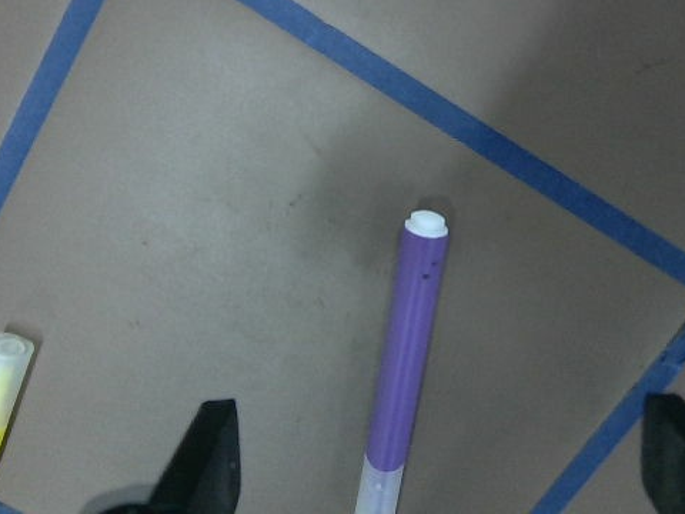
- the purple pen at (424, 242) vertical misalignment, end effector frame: up: 2.7 centimetres
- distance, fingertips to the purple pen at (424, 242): 7.2 centimetres
